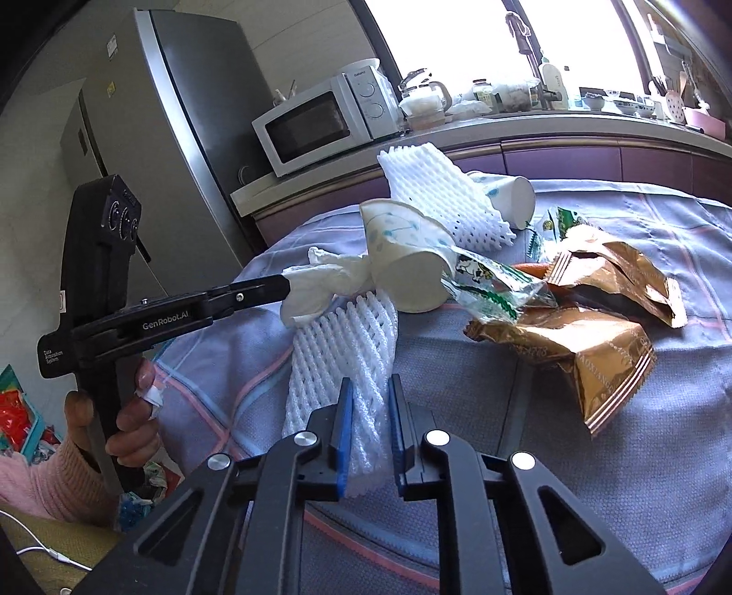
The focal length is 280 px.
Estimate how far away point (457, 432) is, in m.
0.124
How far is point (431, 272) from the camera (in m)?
0.168
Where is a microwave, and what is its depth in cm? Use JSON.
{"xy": [352, 110], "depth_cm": 68.0}
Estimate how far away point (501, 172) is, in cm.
55.0
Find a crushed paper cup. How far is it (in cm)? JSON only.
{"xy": [410, 246], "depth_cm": 16.0}
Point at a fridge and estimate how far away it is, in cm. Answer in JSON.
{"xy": [194, 141], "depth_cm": 61.2}
